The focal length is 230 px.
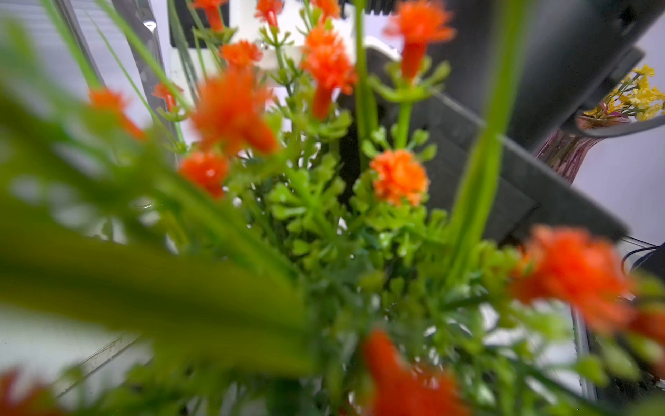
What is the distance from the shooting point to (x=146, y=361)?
0.213 m

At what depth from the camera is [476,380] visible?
0.062 meters

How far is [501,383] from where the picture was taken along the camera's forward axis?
0.063 m

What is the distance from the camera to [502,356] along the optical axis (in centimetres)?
5.1

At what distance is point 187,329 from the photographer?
0.117ft

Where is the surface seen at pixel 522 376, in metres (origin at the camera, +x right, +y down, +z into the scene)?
(0.048, 0.040, 0.058)

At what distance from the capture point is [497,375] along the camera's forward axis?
0.211 ft

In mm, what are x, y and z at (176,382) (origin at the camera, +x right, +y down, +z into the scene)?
(-31, 34, 48)

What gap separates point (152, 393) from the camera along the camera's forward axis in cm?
6.4

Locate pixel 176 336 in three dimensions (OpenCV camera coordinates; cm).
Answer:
(-2.3, 1.9, 3.5)

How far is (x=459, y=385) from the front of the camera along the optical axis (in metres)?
0.058

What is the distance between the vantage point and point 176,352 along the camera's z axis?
0.038m
